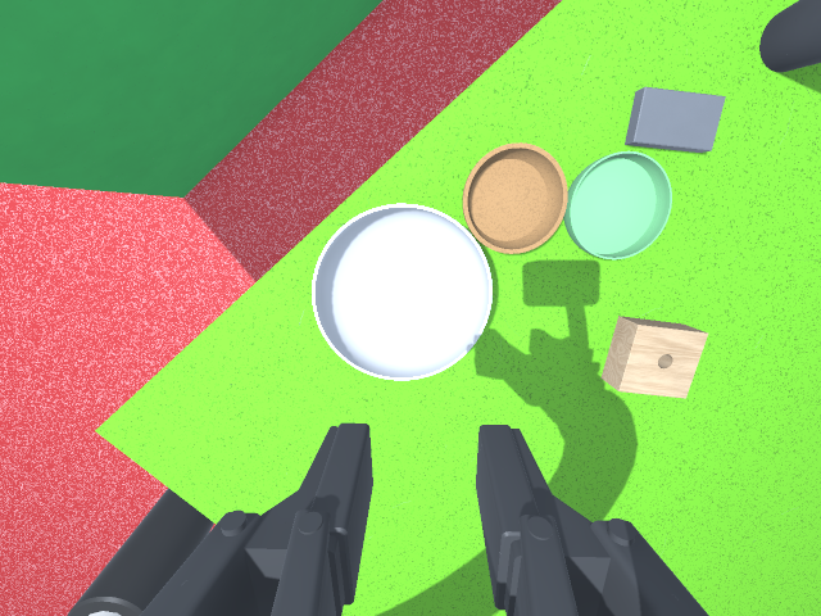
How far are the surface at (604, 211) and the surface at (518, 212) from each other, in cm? 8.3 centimetres
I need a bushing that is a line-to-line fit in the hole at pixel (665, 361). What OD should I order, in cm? 1.5 centimetres
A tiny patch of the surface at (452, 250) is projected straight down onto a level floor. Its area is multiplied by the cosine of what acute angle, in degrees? 38 deg
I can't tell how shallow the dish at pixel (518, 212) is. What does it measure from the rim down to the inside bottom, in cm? 1.9 centimetres
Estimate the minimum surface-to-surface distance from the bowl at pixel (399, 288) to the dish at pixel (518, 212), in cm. 0.7 centimetres
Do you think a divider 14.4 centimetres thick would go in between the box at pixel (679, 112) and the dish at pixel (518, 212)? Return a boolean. False
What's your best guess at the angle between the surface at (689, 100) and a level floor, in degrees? 0 deg
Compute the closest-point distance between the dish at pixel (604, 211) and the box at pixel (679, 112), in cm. 0.8 centimetres
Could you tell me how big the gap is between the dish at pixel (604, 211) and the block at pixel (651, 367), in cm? 6.2 centimetres
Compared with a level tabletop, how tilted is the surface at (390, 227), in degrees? 36 deg
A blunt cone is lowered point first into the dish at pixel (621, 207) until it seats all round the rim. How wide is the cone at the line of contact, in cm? 9.0 centimetres
